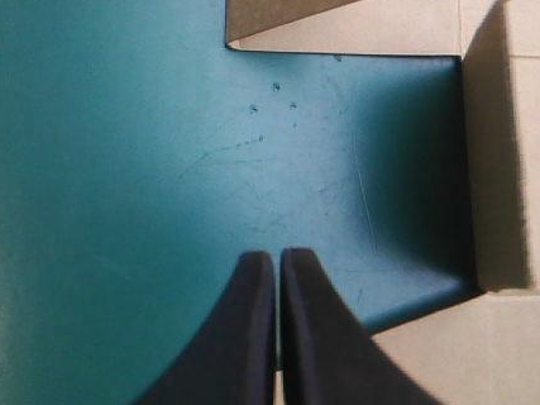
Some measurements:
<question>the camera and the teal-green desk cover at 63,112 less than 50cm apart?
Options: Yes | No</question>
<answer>Yes</answer>
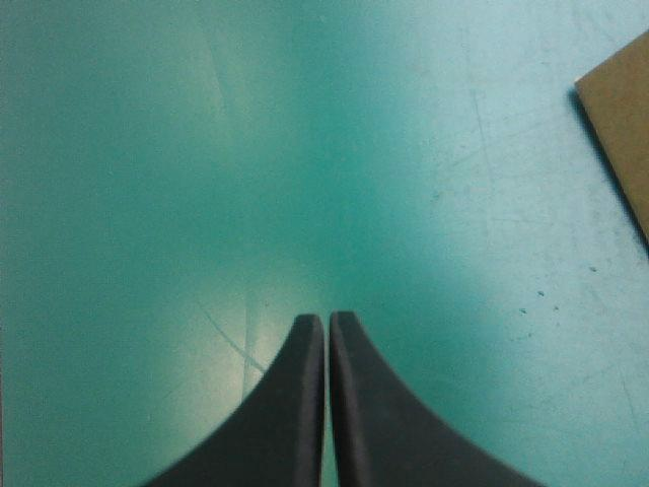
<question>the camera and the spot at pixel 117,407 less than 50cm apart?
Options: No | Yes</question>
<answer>Yes</answer>
